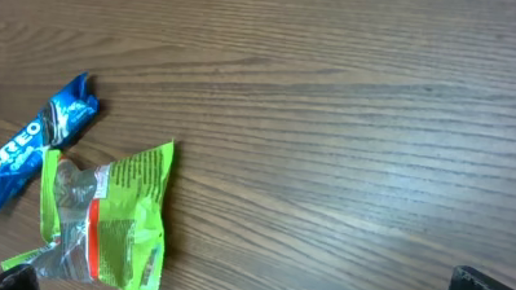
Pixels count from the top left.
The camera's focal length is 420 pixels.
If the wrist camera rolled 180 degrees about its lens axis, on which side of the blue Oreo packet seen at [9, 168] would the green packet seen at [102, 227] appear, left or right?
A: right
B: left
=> B
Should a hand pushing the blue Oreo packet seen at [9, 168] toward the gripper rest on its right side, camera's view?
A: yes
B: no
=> B
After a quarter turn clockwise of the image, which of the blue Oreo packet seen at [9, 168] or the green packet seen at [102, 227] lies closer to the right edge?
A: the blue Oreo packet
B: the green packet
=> A
